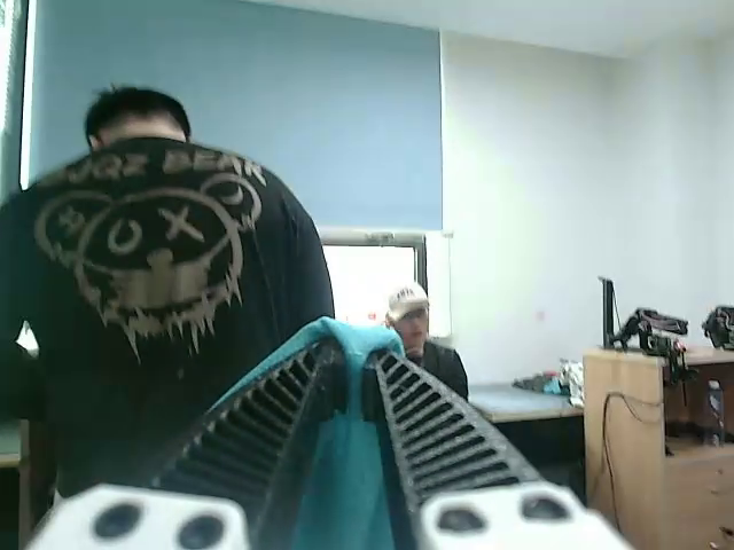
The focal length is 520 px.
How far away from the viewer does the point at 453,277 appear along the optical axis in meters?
2.676

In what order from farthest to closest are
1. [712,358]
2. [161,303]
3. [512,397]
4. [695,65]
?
[695,65] → [512,397] → [712,358] → [161,303]

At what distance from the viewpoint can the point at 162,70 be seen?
2.317 m

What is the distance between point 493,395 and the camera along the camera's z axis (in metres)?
2.186

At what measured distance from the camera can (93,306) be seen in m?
0.595

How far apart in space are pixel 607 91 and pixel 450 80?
38.89 inches

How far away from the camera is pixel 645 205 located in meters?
2.891

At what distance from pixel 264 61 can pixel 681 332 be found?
2082 mm

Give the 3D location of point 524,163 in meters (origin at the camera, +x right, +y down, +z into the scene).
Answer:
(0.796, -0.614, 2.831)

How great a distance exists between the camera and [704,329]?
6.569ft

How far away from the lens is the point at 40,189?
0.629 metres

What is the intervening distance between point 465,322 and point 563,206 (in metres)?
0.874

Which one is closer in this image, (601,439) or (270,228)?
(270,228)

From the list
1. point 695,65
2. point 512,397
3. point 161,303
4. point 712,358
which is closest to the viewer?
point 161,303

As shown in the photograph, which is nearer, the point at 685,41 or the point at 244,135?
the point at 244,135

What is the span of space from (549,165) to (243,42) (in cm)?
170.9

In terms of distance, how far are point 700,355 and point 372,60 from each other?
1.954 meters

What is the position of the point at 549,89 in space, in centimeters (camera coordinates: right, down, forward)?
(95.9, -104.2, 291.3)

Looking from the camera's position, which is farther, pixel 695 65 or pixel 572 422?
pixel 695 65

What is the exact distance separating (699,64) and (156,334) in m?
3.186

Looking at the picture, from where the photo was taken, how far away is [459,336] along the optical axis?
8.746 feet

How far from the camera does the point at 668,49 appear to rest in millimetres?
2890

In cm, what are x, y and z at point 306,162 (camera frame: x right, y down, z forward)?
(-34.7, -54.5, 248.5)
